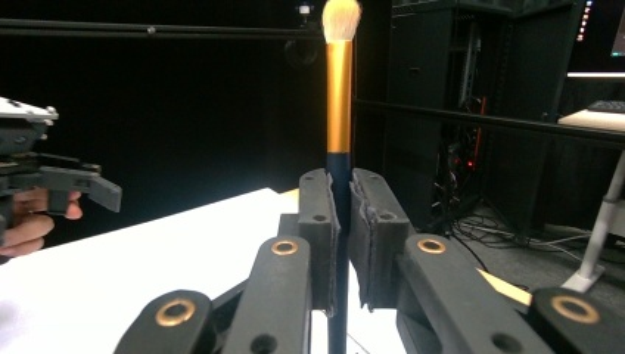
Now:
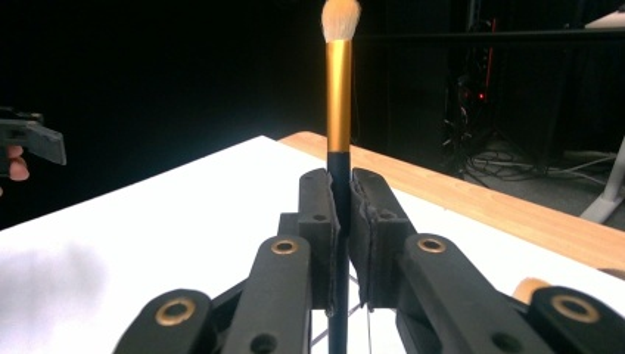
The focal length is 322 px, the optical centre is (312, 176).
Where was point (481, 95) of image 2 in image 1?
[470, 163]
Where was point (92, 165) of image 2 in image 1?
hidden
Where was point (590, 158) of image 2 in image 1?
[568, 233]
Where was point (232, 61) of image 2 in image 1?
[244, 110]
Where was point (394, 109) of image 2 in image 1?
[388, 168]
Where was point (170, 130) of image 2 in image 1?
[177, 167]
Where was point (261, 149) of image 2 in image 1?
[265, 200]
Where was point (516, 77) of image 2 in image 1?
[502, 151]
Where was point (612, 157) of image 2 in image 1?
[588, 234]
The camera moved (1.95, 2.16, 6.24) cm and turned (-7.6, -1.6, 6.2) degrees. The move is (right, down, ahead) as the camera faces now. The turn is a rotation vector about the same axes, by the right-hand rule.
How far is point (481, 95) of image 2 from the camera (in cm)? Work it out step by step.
Same point in image 1: (470, 163)
Lens distortion: small
With the camera's turn undone = (470, 163) rotated by (7.6, 1.6, -6.2) degrees = (480, 101)
Disparity in y = 101 - 95 = 6 px, too small to triangulate
Estimated depth ≈ 181.3 cm
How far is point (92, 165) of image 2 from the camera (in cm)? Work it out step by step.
Same point in image 1: hidden, so can't triangulate
Estimated depth ≈ 91.4 cm
